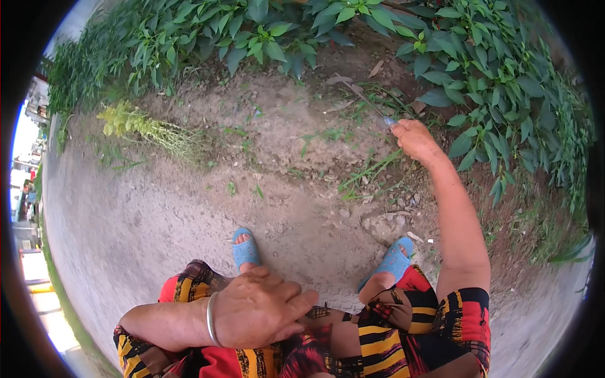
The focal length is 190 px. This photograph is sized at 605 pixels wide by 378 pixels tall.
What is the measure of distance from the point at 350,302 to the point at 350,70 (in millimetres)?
766

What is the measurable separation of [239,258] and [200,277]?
1.030 feet

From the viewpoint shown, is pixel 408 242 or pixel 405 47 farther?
pixel 408 242

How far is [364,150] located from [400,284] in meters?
0.339

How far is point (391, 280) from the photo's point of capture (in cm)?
48.7

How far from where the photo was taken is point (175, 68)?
30.5 centimetres

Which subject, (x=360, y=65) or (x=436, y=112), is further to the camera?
(x=360, y=65)

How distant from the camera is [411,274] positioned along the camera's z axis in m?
0.323

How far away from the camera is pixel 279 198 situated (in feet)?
1.997

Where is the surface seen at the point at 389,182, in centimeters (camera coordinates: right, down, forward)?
(24.1, -2.3, 52.8)

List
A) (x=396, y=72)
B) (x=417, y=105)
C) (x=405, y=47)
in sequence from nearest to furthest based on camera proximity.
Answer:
(x=405, y=47) < (x=417, y=105) < (x=396, y=72)

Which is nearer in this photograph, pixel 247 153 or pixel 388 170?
pixel 388 170

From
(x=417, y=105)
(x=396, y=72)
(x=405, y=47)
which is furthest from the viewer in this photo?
(x=396, y=72)

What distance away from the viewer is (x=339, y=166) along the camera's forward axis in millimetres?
532

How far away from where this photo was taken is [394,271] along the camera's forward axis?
1.631 ft

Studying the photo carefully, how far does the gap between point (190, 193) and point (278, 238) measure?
1.265ft

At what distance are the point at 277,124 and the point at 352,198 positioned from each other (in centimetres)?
30.0

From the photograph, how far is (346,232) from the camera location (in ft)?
1.883

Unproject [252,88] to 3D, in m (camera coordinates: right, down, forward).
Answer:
(-0.159, -0.299, 0.498)

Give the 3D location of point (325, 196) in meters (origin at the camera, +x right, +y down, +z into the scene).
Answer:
(0.054, 0.017, 0.574)

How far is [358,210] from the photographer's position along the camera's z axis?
1.855 feet

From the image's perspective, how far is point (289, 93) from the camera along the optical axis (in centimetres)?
49.3

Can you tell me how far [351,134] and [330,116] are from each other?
78 millimetres
